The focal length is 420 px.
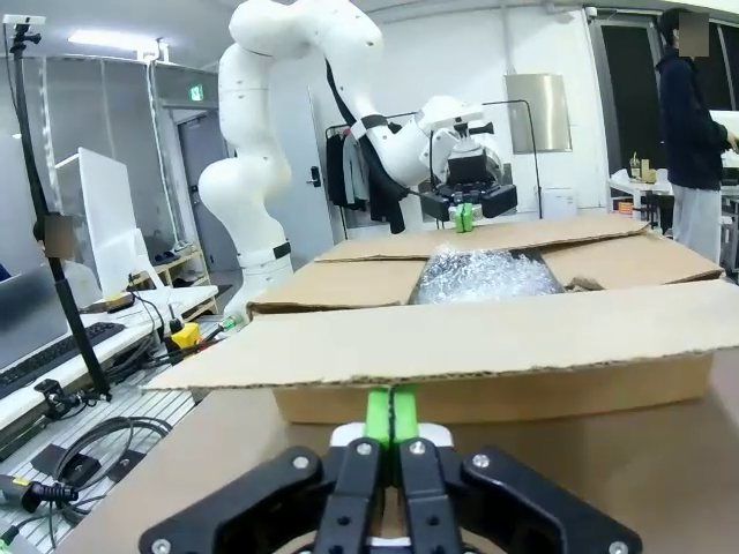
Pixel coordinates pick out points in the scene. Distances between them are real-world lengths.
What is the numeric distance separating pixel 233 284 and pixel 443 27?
11.652 ft

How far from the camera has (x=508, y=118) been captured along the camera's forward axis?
369.8cm

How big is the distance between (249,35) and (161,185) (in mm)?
3225

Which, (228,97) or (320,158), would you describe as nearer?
(228,97)

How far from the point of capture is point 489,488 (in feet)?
0.30

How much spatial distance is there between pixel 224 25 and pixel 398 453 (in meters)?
4.21

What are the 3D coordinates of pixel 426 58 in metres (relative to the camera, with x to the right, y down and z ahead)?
(0.559, -2.291, 3.662)

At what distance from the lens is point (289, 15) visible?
67.1cm

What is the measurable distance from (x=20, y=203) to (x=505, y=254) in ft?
9.26

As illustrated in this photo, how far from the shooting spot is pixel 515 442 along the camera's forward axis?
26.3 centimetres

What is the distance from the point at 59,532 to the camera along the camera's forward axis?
1.156ft

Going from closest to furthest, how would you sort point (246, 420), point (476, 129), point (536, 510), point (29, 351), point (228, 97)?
point (536, 510) → point (246, 420) → point (476, 129) → point (228, 97) → point (29, 351)

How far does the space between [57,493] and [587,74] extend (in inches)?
183.39

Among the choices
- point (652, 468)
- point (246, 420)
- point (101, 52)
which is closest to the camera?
point (652, 468)

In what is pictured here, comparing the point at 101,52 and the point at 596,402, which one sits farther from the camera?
the point at 101,52

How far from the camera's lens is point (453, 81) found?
12.079ft

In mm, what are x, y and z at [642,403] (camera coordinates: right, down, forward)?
(206, 88, 257)

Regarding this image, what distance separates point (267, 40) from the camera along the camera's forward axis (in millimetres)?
685

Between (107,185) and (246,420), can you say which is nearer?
(246,420)

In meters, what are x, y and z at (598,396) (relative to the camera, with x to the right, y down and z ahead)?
(0.168, 0.081, 0.266)

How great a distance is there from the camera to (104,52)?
100.76 inches

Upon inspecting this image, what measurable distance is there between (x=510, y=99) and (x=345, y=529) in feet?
14.00

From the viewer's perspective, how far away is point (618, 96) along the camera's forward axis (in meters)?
3.36
